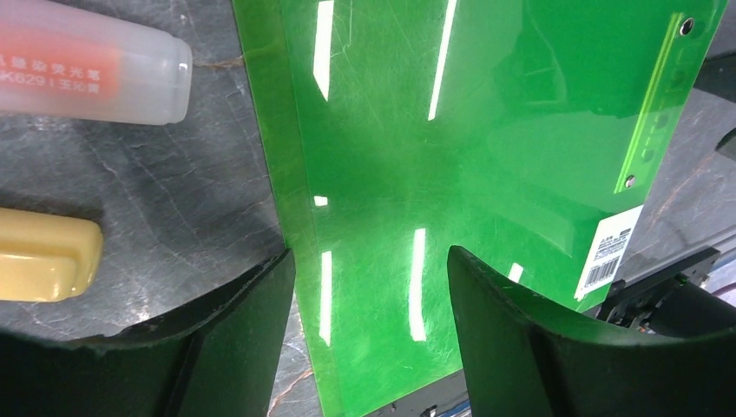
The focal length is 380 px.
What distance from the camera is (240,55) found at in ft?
0.357

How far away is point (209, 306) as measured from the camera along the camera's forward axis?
0.292 feet

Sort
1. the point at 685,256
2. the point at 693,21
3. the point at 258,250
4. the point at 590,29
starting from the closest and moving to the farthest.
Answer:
the point at 258,250, the point at 590,29, the point at 693,21, the point at 685,256

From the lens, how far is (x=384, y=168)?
0.150 metres

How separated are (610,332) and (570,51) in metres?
0.140

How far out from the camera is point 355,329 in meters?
0.189

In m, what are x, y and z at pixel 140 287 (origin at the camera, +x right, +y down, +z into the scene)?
(-0.080, 0.026, 0.128)

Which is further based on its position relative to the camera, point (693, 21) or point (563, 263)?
point (563, 263)

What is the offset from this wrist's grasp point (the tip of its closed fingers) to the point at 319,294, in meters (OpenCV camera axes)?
(-0.022, 0.019, 0.017)

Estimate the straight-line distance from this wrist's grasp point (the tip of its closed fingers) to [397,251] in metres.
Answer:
0.029

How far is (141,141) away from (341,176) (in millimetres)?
66

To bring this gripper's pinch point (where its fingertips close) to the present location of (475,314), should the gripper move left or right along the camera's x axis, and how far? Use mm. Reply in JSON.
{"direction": "right", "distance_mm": 32}

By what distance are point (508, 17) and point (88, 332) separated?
188 mm

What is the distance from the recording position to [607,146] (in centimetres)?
21.1

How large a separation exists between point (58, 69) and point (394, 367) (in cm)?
20.5

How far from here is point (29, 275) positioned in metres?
0.095

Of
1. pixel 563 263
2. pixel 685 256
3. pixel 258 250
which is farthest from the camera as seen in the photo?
pixel 685 256

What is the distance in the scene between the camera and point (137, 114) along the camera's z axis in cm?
9.2

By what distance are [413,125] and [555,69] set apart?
0.245 ft

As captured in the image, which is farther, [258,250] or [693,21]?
[693,21]

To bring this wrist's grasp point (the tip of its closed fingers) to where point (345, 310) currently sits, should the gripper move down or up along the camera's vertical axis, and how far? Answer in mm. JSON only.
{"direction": "down", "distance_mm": 29}

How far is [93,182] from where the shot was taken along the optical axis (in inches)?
4.19

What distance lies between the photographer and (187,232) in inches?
4.98

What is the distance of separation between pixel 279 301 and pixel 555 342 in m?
0.092

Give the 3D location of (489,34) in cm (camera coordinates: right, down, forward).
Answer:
(4.4, -6.7, 14.2)

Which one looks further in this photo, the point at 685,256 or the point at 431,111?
the point at 685,256

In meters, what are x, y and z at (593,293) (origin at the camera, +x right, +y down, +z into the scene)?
(0.176, 0.067, 0.300)
